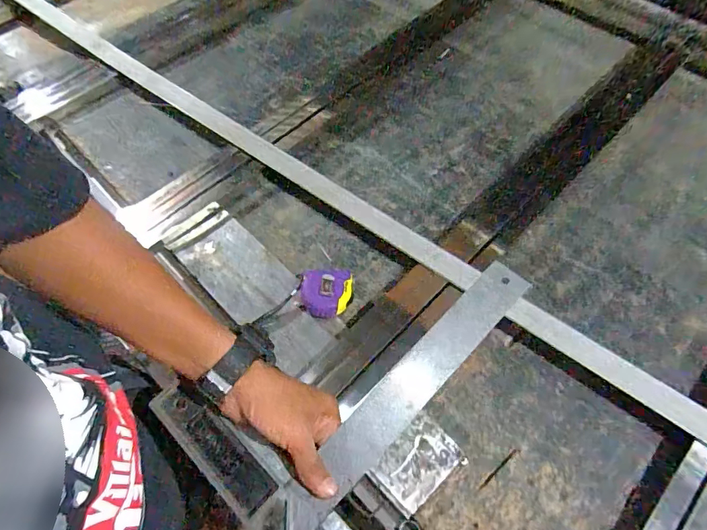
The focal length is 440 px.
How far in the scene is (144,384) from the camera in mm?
487

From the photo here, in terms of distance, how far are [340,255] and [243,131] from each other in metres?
0.280

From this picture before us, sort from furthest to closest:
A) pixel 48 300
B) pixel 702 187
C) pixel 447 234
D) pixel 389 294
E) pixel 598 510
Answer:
pixel 702 187 > pixel 447 234 > pixel 389 294 > pixel 598 510 > pixel 48 300

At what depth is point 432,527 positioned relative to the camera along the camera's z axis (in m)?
0.495

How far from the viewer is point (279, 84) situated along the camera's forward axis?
0.901 meters

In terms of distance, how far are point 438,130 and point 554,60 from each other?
0.345 meters

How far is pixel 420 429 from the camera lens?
552mm

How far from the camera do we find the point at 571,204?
2.519 ft

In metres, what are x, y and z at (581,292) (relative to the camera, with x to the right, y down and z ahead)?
(0.336, 0.043, 0.675)

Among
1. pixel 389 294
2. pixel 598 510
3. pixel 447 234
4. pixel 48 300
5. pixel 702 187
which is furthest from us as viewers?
pixel 702 187

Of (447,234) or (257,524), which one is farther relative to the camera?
(447,234)

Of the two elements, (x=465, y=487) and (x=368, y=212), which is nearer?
(x=465, y=487)

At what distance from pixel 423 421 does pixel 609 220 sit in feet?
1.547

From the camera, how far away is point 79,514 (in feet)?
0.990

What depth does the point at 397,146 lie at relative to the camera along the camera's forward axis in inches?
32.32

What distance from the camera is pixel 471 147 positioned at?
0.829 metres

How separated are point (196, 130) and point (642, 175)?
79.8 centimetres

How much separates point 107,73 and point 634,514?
1.093 m

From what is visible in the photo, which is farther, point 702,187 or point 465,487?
point 702,187

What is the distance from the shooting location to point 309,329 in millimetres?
618

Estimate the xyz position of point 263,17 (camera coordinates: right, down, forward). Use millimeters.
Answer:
(-209, -564, 1026)

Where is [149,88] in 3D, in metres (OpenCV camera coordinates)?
(-0.387, -0.331, 0.824)

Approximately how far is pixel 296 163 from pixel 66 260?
457mm
